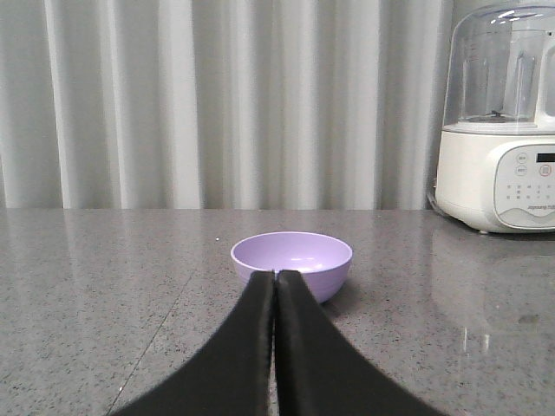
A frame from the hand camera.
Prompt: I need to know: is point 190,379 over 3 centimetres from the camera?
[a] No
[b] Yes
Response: b

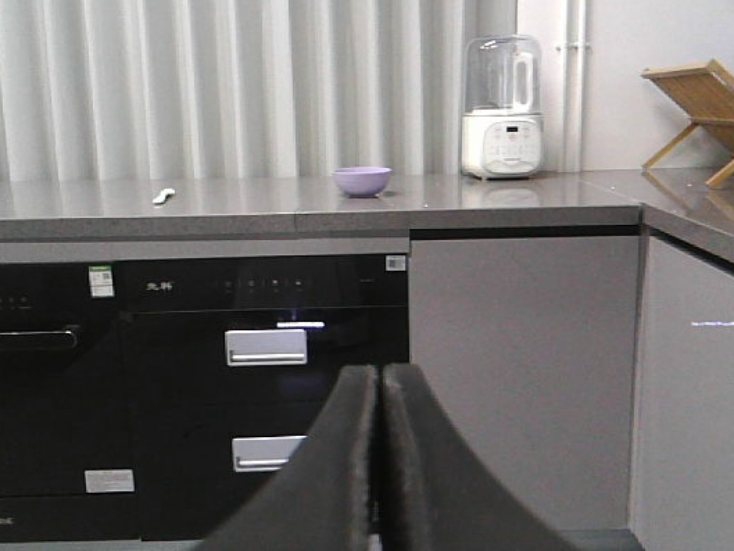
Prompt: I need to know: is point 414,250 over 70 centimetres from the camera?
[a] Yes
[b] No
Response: a

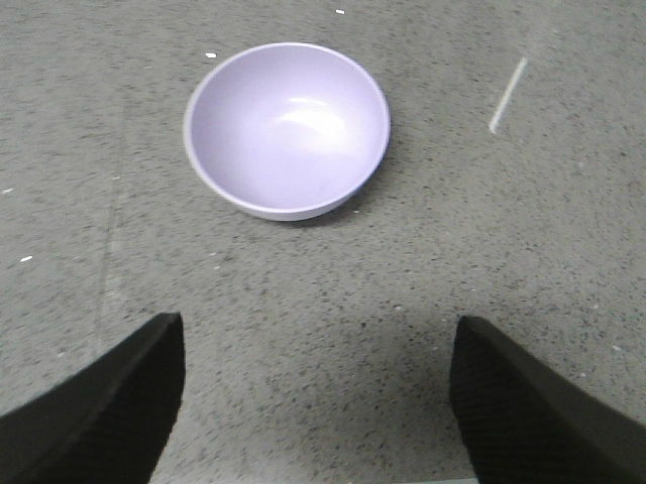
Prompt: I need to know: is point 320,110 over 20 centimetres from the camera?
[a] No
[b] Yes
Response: b

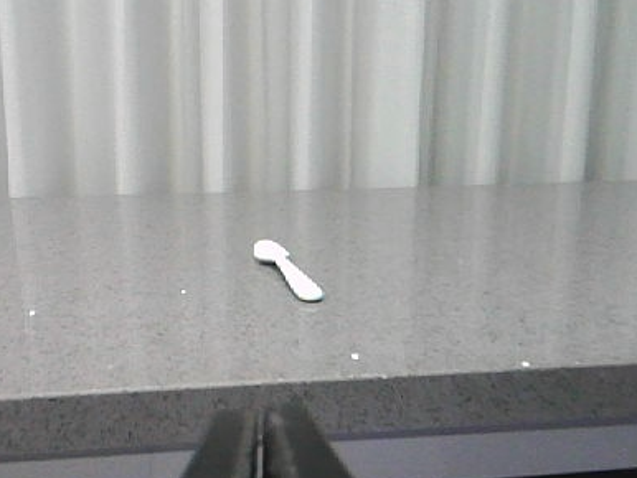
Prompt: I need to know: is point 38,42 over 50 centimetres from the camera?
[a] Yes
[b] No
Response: a

